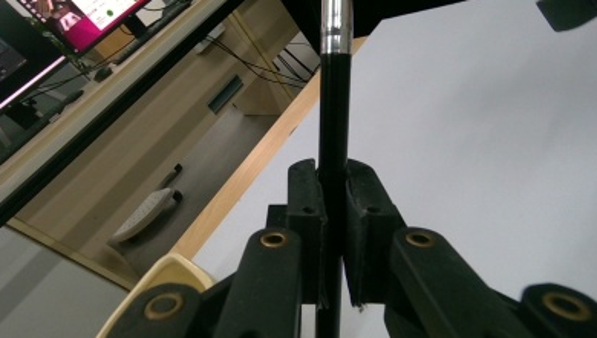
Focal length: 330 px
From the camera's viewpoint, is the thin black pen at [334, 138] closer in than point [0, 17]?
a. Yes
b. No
a
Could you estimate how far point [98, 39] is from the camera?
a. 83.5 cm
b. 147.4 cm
b
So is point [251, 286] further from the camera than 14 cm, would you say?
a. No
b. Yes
a
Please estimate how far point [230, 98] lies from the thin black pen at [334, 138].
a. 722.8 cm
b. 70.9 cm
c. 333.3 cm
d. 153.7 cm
d
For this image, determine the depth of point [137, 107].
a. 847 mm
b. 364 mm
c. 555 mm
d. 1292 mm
d
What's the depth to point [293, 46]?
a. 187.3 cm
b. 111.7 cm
a
